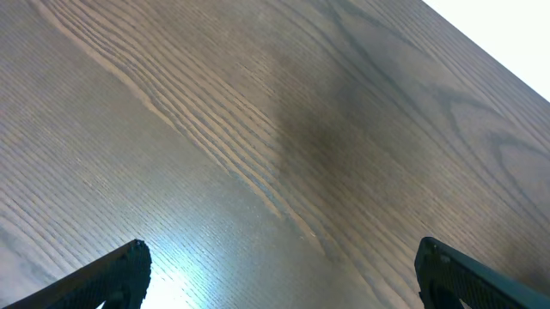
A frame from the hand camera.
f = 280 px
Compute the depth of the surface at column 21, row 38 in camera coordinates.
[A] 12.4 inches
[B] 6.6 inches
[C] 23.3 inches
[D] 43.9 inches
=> [A]
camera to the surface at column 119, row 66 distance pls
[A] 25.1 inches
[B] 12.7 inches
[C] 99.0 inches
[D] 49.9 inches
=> [B]
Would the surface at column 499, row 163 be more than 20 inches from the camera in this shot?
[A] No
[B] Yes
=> [A]
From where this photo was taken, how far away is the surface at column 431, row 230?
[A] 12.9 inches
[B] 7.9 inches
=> [A]
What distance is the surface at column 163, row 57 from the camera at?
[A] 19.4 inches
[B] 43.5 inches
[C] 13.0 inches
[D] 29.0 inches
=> [C]
